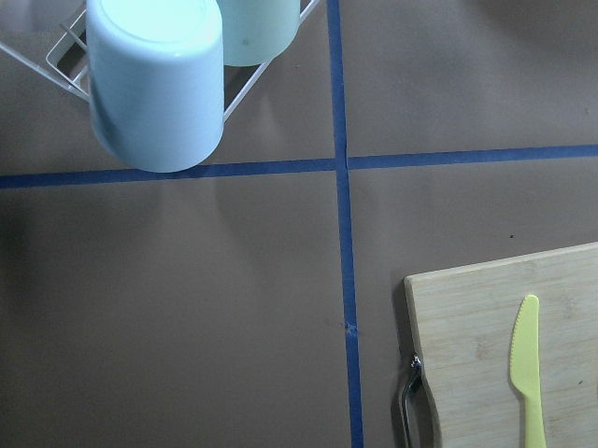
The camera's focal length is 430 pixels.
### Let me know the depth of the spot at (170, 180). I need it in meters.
Around 0.342m.

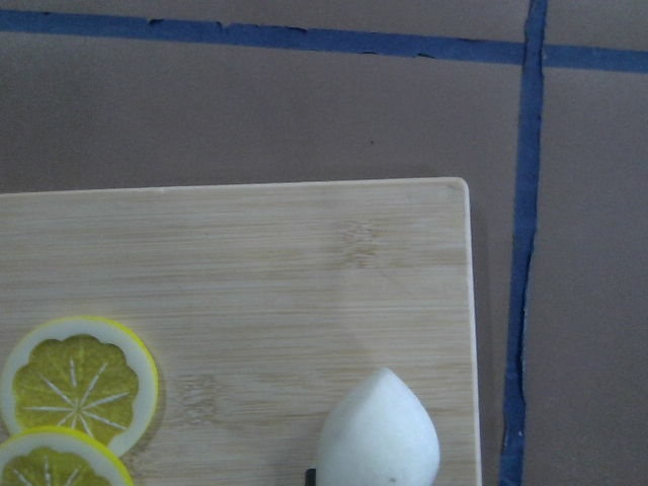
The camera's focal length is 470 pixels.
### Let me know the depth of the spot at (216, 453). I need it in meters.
Around 0.175m.

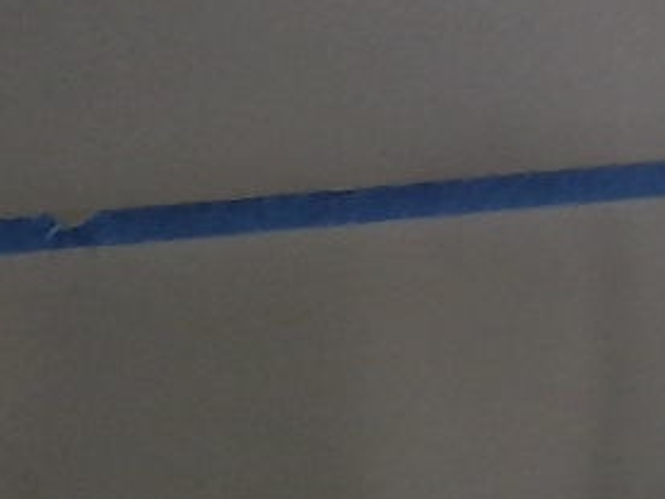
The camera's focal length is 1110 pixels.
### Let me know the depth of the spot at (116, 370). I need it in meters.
Around 0.310m.

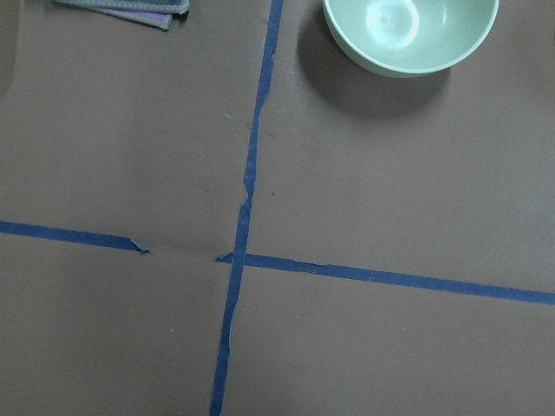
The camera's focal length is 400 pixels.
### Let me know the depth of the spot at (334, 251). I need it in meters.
Around 0.337m.

